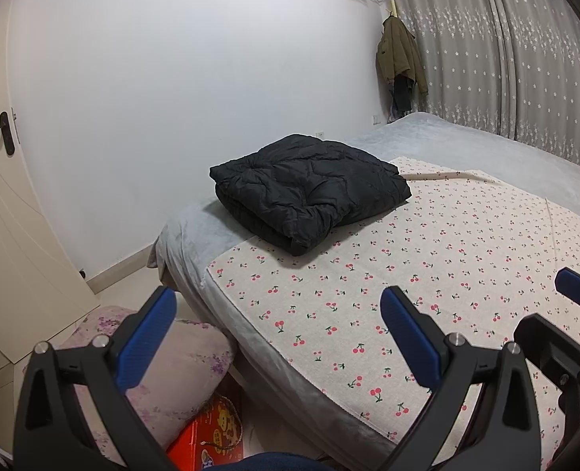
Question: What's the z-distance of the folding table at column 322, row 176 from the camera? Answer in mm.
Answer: I can't answer that: there isn't a folding table in the photo.

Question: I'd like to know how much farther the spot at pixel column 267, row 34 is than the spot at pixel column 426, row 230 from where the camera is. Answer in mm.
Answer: Approx. 694 mm

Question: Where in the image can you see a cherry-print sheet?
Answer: column 426, row 272

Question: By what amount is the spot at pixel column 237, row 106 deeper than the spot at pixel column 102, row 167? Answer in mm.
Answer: Approx. 340 mm

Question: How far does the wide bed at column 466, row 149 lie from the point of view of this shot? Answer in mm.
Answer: Approx. 801 mm

